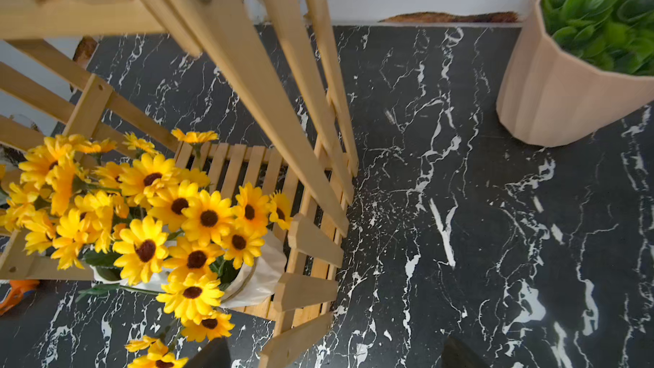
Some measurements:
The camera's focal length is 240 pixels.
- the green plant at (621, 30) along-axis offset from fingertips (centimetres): 16.7
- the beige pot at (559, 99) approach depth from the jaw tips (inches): 7.1
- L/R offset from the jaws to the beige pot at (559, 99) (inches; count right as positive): +8.0
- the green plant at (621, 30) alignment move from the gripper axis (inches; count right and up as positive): (+8.7, +4.8)
